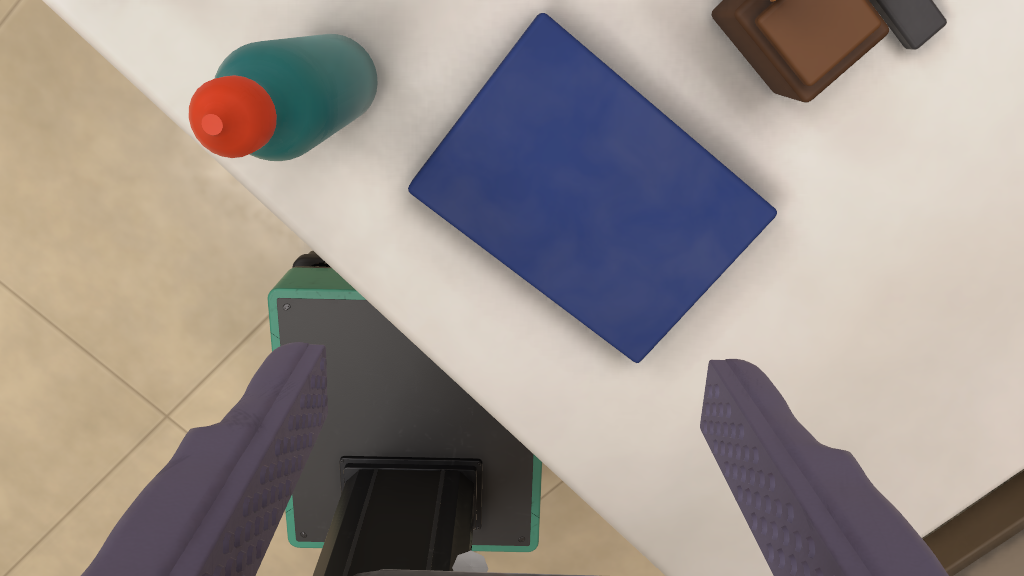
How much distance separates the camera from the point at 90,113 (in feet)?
4.048

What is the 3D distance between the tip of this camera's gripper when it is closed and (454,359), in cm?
40.3

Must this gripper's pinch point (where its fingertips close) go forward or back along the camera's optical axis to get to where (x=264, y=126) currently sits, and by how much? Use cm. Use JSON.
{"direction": "forward", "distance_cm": 14.5}

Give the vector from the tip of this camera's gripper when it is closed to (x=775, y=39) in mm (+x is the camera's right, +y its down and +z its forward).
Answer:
(144, -158, 259)

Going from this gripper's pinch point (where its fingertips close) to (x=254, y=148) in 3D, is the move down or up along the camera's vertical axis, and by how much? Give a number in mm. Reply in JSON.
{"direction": "up", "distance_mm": 78}

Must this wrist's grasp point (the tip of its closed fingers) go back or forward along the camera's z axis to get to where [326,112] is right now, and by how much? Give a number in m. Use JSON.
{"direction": "forward", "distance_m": 0.200}

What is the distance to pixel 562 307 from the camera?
0.525 meters

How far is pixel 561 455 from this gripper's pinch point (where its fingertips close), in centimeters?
44.2

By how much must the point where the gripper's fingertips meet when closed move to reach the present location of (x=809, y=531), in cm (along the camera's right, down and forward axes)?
(4.2, 1.4, -5.6)

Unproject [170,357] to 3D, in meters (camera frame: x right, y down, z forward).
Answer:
(-0.607, 0.124, 1.376)

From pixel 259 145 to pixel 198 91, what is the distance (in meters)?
0.030

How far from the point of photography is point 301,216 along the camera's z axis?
531 mm

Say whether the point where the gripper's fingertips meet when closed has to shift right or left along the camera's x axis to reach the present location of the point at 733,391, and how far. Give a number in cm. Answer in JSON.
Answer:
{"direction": "right", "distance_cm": 4.2}

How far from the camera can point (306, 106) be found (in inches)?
13.83

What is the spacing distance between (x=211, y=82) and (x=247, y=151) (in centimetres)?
2.9

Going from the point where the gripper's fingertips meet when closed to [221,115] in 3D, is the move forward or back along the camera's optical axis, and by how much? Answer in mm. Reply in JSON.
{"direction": "forward", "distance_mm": 129}

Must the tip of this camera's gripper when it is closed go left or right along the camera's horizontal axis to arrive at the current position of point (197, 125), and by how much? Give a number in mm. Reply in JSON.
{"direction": "left", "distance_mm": 125}

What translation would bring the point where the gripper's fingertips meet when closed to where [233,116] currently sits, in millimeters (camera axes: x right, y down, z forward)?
(-109, -88, 134)

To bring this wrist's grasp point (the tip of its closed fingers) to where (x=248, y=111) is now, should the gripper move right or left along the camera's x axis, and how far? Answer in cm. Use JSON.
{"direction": "left", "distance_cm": 10.5}

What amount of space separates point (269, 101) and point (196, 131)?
0.031m
